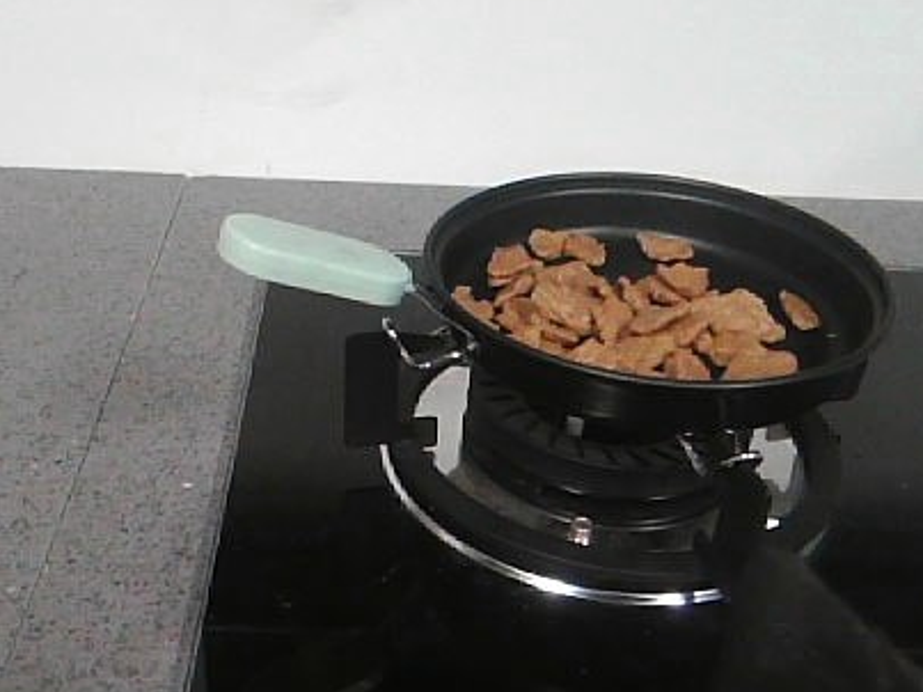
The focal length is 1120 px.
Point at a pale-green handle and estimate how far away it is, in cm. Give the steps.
Pixel: (275, 250)
Edges: (218, 236), (412, 285)
Span in the image = √((412 - 218)² + (285 - 236)²) = 200 px
Real span ≈ 6.4 cm
Distance = focal length · real span / span in the image = 1120 · 6.4 / 200 = 35.8 cm
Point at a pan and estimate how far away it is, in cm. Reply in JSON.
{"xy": [763, 246], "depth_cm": 44.6}
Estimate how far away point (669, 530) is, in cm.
39.7
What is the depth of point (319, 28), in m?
0.628
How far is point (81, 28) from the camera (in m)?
0.631
